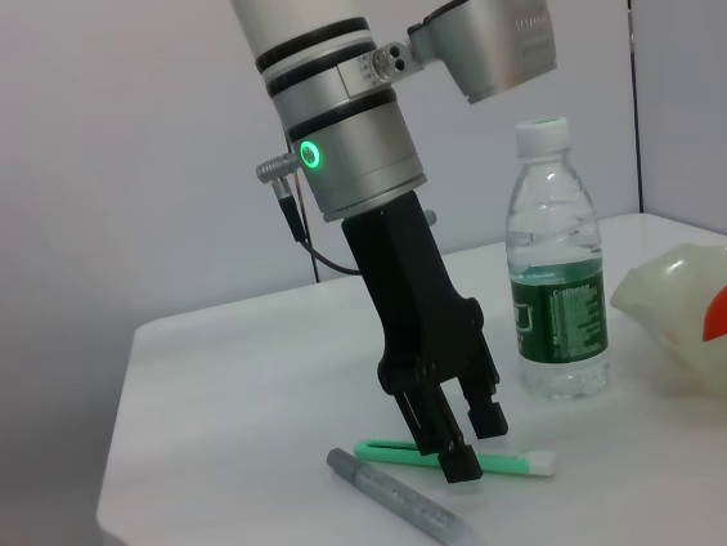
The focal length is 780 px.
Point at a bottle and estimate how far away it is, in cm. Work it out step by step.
Position in the image: (557, 264)
Endpoints: (544, 120), (565, 399)
Size in the image = √((565 - 544)² + (399 - 120)²) = 280 px
Physical size ≈ 17.9 cm
Depth = focal length × physical size / size in the image = 780 × 17.9 / 280 = 49.9 cm
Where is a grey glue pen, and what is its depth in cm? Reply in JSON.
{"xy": [402, 498], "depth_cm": 41.3}
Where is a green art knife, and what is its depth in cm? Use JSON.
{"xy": [505, 464], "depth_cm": 43.4}
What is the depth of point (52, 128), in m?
0.761
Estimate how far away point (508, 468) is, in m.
0.433
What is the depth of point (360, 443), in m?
0.484
